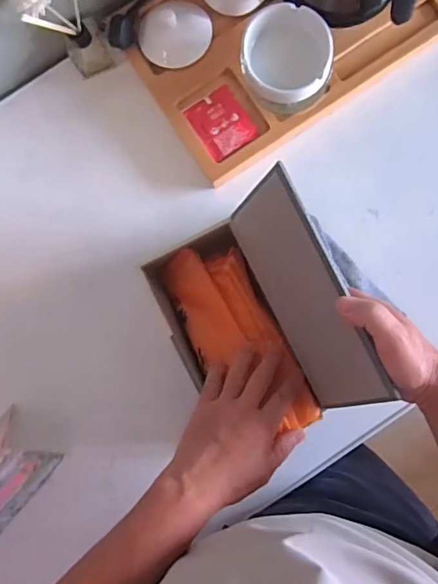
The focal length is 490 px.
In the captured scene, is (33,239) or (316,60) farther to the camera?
(33,239)

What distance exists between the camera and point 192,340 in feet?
1.913

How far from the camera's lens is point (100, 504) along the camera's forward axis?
0.626m

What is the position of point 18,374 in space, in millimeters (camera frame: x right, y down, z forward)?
(-243, 104, 646)

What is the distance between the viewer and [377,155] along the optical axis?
613mm

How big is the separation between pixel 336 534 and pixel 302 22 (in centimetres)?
51.9

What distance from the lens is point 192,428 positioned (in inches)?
19.51

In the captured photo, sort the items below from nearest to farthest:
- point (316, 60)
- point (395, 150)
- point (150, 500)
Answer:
point (150, 500), point (316, 60), point (395, 150)

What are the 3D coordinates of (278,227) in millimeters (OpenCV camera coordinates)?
(63, -66, 505)

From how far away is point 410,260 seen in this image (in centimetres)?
61.2

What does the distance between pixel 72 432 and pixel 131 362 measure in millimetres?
109

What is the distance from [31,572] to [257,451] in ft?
1.250

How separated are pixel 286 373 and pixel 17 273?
366mm

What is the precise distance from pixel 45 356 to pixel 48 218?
0.569ft

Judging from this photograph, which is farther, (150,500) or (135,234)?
(135,234)

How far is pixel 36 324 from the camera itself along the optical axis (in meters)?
0.656

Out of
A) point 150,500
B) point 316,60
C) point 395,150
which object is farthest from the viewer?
point 395,150

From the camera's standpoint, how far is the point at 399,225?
0.614 meters

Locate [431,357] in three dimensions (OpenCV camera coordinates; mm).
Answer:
(190, 58, 415)

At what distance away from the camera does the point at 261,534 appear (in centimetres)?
37.4

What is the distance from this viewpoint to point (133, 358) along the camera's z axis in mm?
639

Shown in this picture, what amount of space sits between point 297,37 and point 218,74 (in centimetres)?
11.0
